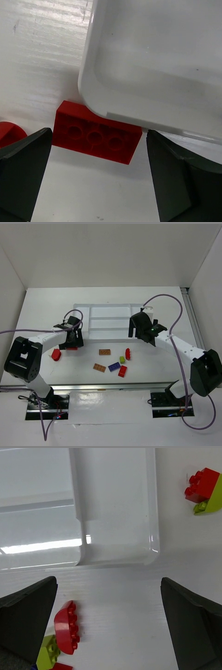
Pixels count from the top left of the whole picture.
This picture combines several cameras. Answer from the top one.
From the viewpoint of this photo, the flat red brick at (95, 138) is 5 inches away.
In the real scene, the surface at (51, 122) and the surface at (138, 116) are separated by 3 inches, point to point.
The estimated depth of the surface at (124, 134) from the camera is 5 inches.
